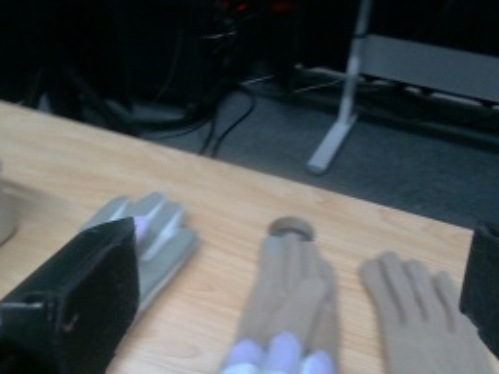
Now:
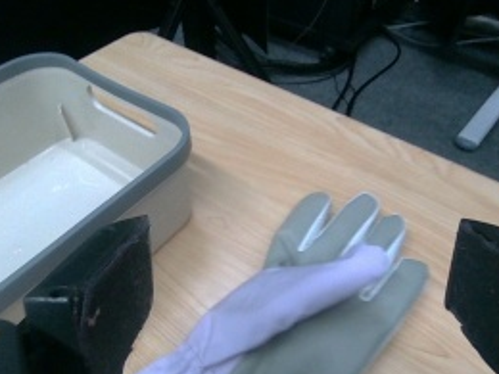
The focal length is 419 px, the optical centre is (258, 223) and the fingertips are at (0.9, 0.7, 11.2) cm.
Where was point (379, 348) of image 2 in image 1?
[154, 290]
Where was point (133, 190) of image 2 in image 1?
out of view
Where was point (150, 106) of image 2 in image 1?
out of view
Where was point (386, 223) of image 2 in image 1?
[168, 208]
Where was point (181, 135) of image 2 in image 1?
out of view
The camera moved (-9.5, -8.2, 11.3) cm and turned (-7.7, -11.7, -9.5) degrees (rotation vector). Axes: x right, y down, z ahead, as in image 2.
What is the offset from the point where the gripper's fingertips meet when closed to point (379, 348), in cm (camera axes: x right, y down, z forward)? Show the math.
Match in image 1: (154, 290)
Lens distortion: small
Without the rotation = (154, 290) rotated by (7.7, 11.7, 9.5) degrees = (237, 222)
Disparity in x = 237 − 379 = -142 px
Pixels from centre = 237 − 258 = -21 px
Depth = (focal length × move right − pixels from centre × move ahead) / disparity = (419 × (-9.5) − (-21) × 11.3) / (-142) = (-3980.5 − (-237.3)) / (-142) = -3743.2 / (-142) = 26.4 cm
Right of the camera = (x − centre x) × depth / focal length = (379 − 258) × 26.4 / 419 = 7.6 cm
Down from the camera = (y − centre y) × depth / focal length = (348 − 223) × 26.4 / 419 = 7.9 cm
From the fingertips = (right, down, depth) − fingertips = (7.6, 7.9, 26.4) − (0.9, 0.7, 11.2) = (6.7, 7.2, 15.2) cm
Between the fingers? no
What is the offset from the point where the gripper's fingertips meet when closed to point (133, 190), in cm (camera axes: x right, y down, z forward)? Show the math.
Match in image 1: out of view, so can't triangulate
Depth ≈ 26.2 cm
Right of the camera = (x − centre x) × depth / focal length = (133 − 258) × 26.2 / 419 = -7.8 cm
Down from the camera = (y − centre y) × depth / focal length = (190 − 223) × 26.2 / 419 = -2.1 cm
From the fingertips = (right, down, depth) − fingertips = (-7.8, -2.1, 26.2) − (0.9, 0.7, 11.2) = (-8.7, -2.8, 15.0) cm
Between the fingers? no
